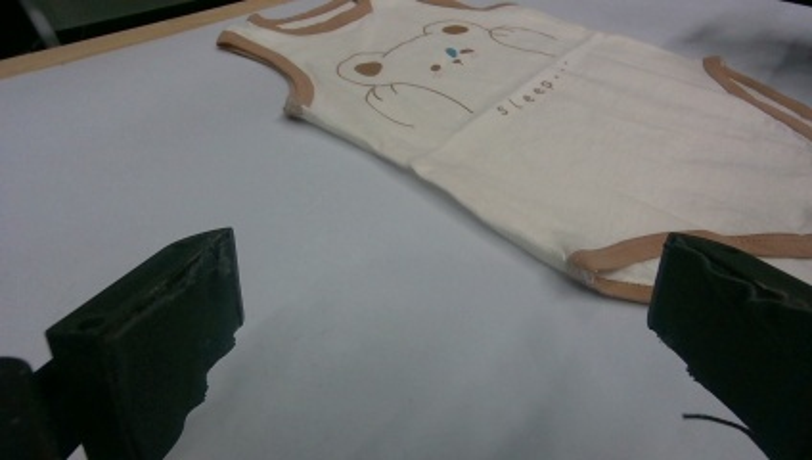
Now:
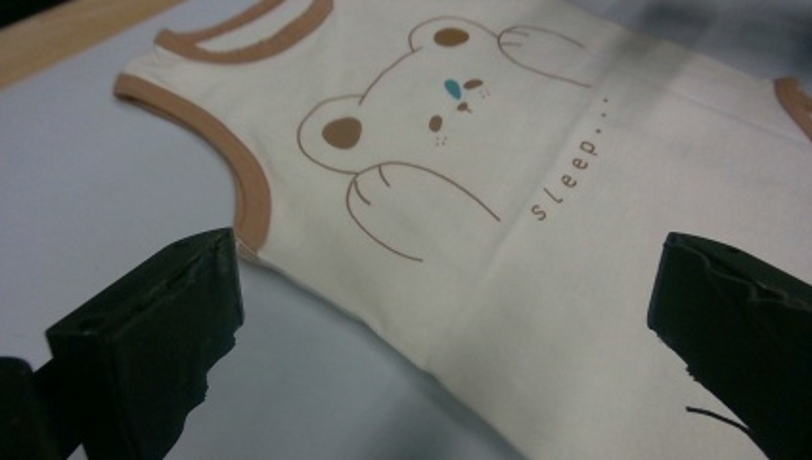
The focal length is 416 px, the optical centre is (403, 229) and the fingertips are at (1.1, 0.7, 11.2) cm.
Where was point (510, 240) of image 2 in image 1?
[478, 121]
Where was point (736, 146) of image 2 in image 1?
[664, 89]
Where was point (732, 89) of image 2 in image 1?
[668, 62]
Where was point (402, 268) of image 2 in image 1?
[398, 128]
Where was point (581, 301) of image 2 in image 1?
[525, 152]
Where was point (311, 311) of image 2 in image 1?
[332, 141]
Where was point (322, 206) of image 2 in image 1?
[349, 98]
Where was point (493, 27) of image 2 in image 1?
[487, 26]
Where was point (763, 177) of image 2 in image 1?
[682, 105]
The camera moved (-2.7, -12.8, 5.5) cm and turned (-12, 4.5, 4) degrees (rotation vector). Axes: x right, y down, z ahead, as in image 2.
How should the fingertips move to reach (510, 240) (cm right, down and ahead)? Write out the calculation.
Same point in image 1: (478, 121)
Lens distortion: small
Without the rotation = (478, 121) rotated by (12, -4.5, -4) degrees = (438, 19)
Shift in y = 19 - 240 = -221 px
Pixels from centre = 19 - 229 = -210 px
Depth = (focal length · move down - pixels from centre · move ahead) / shift = (416 · (-12.8) - (-210) · 5.5) / (-221) = (-5324.8 - (-1155)) / (-221) = -4169.8 / (-221) = 18.9 cm
Right of the camera = (x - centre x) · depth / focal length = (510 - 403) · 18.9 / 416 = 4.9 cm
Down from the camera = (y - centre y) · depth / focal length = (240 - 229) · 18.9 / 416 = 0.5 cm
Offset = (right, down, depth) - fingertips = (4.9, 0.5, 18.9) - (1.1, 0.7, 11.2) = (3.8, -0.2, 7.7) cm
Is that point where the fingertips would close? no
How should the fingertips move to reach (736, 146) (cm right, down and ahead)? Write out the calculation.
Same point in image 1: (664, 89)
Lens distortion: small
Without the rotation = (664, 89) rotated by (12, -4.5, -4) degrees = (630, -26)
Shift in y = -26 - 146 = -172 px
Pixels from centre = -26 - 229 = -255 px
Depth = (focal length · move down - pixels from centre · move ahead) / shift = (416 · (-12.8) - (-255) · 5.5) / (-172) = (-5324.8 - (-1402.5)) / (-172) = -3922.3 / (-172) = 22.8 cm
Right of the camera ≈ 18.4 cm
Down from the camera ≈ -4.6 cm
Offset = (right, down, depth) - fingertips = (18.4, -4.6, 22.8) - (1.1, 0.7, 11.2) = (17.3, -5.3, 11.6) cm
Is that point where the fingertips would close? no
